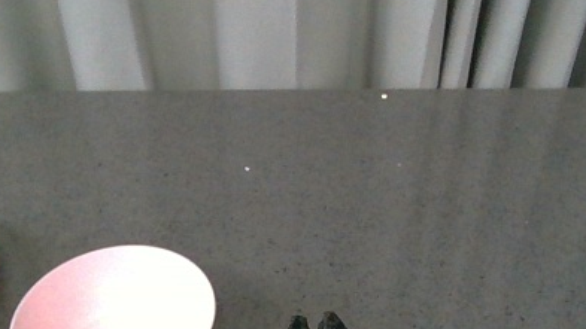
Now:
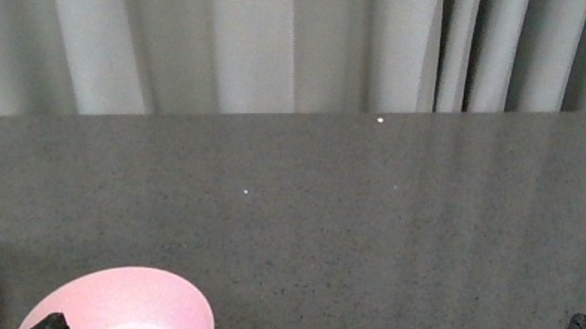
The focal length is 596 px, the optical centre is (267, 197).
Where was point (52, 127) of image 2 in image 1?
[51, 104]
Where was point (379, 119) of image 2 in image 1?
[383, 96]
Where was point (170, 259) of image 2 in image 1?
[171, 238]
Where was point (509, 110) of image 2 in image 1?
[515, 87]
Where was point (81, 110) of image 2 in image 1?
[79, 87]
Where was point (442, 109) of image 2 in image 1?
[447, 85]
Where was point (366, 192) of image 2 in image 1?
[369, 170]
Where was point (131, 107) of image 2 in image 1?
[131, 84]
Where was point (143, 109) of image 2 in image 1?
[143, 85]
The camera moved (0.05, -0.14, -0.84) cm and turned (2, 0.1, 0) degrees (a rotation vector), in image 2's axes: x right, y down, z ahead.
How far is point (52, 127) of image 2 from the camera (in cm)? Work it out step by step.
Same point in image 1: (51, 104)
Lens distortion: small
With the camera's turn undone = (51, 104) rotated by (-2, -0.1, 0) degrees = (51, 125)
Shift in y = 125 − 127 = -2 px, too small to triangulate
Depth ≈ 70.3 cm
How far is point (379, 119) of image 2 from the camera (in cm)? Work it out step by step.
Same point in image 1: (383, 96)
Lens distortion: small
With the camera's turn undone = (383, 96) rotated by (-2, -0.1, 0) degrees = (381, 117)
Shift in x = 381 − 379 = 2 px, too small to triangulate
Depth ≈ 71.3 cm
